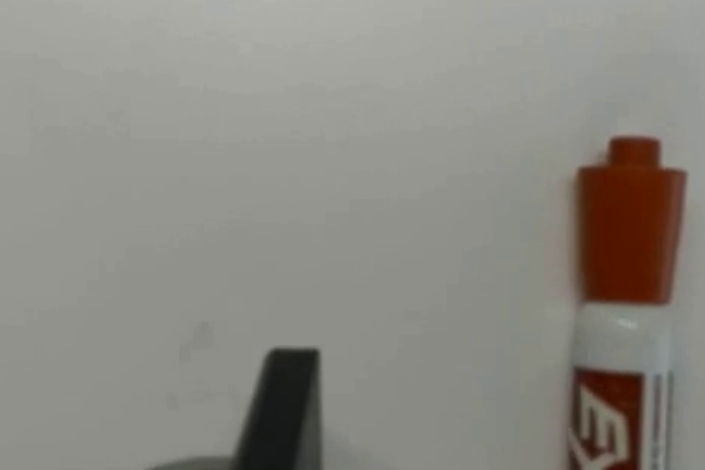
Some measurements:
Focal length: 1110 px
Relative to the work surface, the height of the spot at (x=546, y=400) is 0mm.
